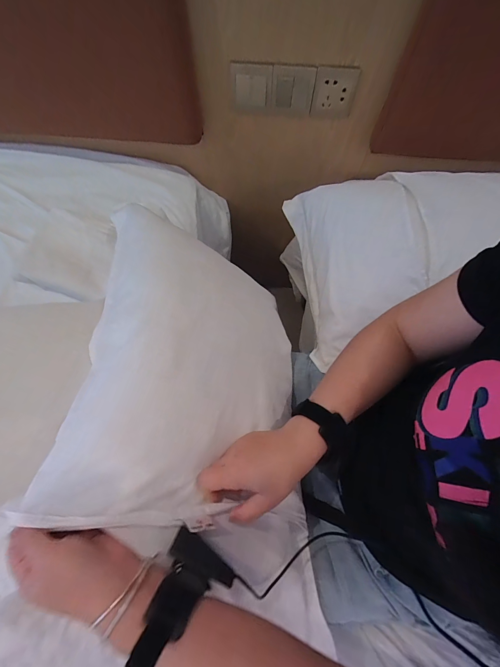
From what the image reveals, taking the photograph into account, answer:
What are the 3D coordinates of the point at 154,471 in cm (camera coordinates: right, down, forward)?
(-10.8, 15.6, 33.4)

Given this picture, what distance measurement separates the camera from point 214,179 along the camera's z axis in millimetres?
834

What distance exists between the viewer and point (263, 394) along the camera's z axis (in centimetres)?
45.1

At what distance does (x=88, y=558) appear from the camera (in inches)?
10.73

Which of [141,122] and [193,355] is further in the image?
[141,122]

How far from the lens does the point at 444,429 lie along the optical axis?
25.8 centimetres

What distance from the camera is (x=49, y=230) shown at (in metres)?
0.69

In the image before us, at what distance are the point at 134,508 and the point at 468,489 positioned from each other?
1.018ft

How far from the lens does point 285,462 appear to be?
13.58 inches

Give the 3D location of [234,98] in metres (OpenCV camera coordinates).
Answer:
(-0.034, -0.516, 0.650)

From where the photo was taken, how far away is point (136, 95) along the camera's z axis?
71.9 cm

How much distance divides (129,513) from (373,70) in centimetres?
96.5

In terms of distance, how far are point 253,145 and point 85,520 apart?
824mm

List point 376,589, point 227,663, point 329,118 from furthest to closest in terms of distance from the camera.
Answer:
point 329,118
point 376,589
point 227,663

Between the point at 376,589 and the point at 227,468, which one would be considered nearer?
the point at 227,468

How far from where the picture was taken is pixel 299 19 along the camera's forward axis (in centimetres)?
51.6

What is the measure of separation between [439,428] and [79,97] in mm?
1053

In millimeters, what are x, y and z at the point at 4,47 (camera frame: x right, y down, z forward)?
(-571, -667, 690)

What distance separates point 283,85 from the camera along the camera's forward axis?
0.62m

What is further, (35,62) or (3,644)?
(35,62)

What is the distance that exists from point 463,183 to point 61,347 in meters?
0.75

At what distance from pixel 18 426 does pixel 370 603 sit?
53.3 centimetres

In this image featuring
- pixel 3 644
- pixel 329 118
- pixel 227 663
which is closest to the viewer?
pixel 227 663
